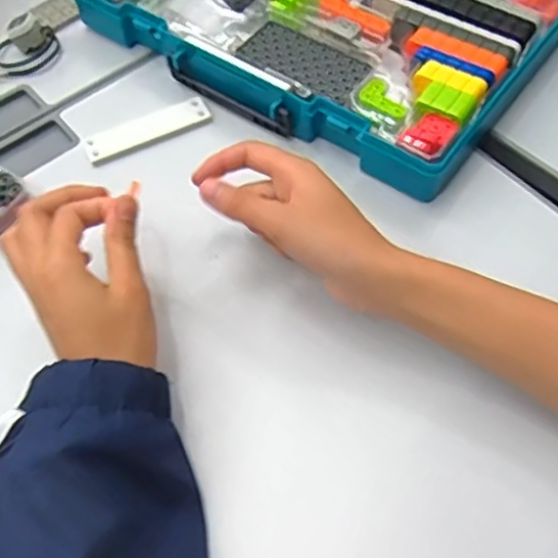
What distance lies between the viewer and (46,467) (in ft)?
1.054

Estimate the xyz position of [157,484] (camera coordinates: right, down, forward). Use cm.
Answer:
(-6.4, 10.9, 34.0)

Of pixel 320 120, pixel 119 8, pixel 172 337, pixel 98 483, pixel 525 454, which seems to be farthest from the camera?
pixel 119 8

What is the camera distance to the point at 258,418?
1.269 feet

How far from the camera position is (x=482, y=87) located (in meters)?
0.485

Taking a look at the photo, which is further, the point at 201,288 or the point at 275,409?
the point at 201,288

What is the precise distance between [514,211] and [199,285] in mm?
230

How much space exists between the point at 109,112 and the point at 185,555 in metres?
0.357

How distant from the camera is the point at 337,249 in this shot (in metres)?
0.378

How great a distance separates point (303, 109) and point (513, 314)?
0.724 feet

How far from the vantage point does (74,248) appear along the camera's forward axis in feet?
1.182

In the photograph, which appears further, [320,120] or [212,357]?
[320,120]

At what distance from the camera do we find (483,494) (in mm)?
368

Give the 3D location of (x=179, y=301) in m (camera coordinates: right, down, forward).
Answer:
(-0.067, 0.016, 0.439)

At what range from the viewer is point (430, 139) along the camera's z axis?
46.6 cm

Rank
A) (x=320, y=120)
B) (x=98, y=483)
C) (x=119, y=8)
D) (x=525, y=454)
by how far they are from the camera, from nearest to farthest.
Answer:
1. (x=98, y=483)
2. (x=525, y=454)
3. (x=320, y=120)
4. (x=119, y=8)

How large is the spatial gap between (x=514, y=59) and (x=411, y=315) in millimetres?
254

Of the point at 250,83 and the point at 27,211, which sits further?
the point at 250,83

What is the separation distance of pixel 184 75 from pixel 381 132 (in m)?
0.175

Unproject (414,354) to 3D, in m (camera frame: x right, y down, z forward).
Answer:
(0.085, 0.047, 0.409)

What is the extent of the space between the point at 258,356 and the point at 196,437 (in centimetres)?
6.4

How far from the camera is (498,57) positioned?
497 millimetres

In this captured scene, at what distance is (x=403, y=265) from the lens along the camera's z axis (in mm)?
374
